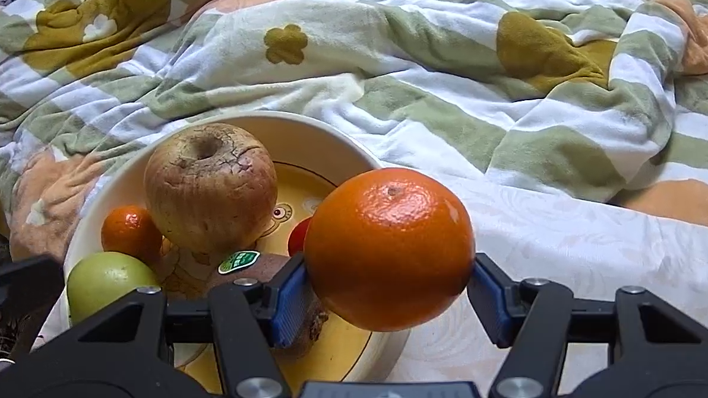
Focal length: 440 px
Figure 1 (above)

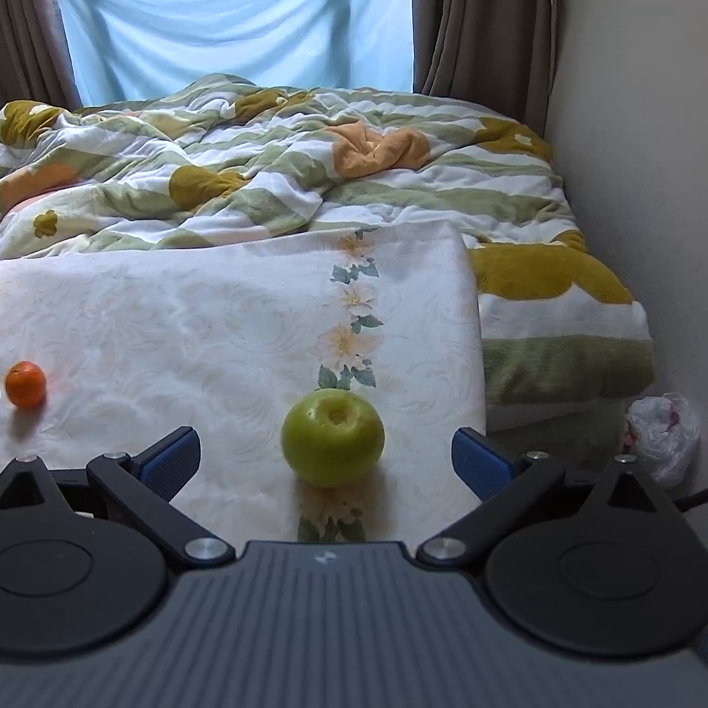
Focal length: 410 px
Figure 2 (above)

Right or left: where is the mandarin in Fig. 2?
left
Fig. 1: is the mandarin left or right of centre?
left
